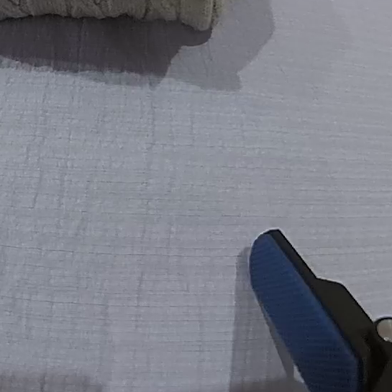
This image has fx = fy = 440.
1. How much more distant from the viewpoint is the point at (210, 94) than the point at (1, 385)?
1.9 inches.
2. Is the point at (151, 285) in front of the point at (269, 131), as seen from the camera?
Yes.
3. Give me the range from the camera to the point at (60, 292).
4.2 inches.
